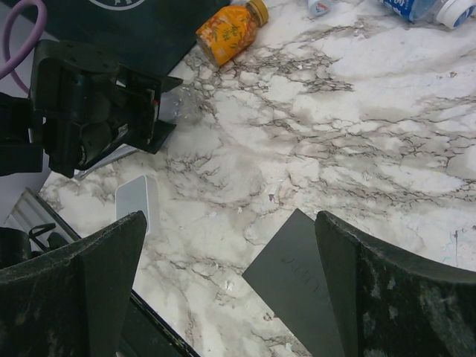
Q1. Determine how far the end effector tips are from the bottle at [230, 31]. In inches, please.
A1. 15.3 in

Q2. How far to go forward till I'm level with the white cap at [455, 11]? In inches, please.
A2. 10.1 in

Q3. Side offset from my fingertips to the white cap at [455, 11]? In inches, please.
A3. 9.4 in right

